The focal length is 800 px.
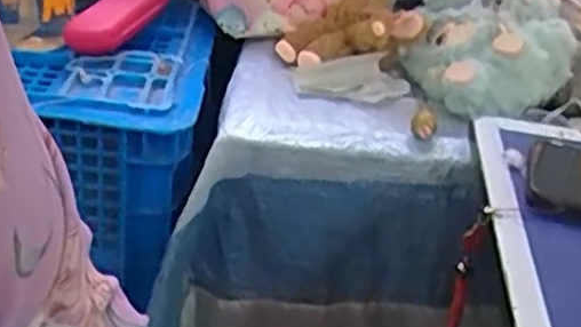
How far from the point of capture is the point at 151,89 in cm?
66.6

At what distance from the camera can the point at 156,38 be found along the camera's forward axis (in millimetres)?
765

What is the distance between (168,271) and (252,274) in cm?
7.4

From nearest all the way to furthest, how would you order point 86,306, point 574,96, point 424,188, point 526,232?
1. point 86,306
2. point 526,232
3. point 424,188
4. point 574,96

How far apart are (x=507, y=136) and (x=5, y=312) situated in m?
0.44

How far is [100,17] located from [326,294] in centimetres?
32.3

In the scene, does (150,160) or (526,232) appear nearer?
(526,232)

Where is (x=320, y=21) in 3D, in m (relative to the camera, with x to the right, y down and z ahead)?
(0.028, -0.133, 0.741)

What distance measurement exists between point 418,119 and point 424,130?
0.01m

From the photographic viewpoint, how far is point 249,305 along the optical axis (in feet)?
2.28

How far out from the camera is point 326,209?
2.134 feet

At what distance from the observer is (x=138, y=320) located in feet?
1.26

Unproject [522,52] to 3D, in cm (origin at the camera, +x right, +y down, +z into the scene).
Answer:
(18.9, -9.1, 65.1)

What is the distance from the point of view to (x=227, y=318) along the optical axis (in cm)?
71.6

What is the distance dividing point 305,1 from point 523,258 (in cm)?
36.1

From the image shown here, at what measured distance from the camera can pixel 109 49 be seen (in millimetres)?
720

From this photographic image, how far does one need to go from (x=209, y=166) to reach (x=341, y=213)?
11.3cm

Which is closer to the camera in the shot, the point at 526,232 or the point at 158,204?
the point at 526,232

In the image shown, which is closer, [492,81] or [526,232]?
[526,232]

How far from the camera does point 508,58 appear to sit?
0.66 metres

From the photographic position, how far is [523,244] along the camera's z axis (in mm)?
488

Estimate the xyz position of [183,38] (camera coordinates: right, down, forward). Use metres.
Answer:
(-0.101, -0.118, 0.750)

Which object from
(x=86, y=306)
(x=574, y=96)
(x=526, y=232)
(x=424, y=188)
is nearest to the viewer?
(x=86, y=306)
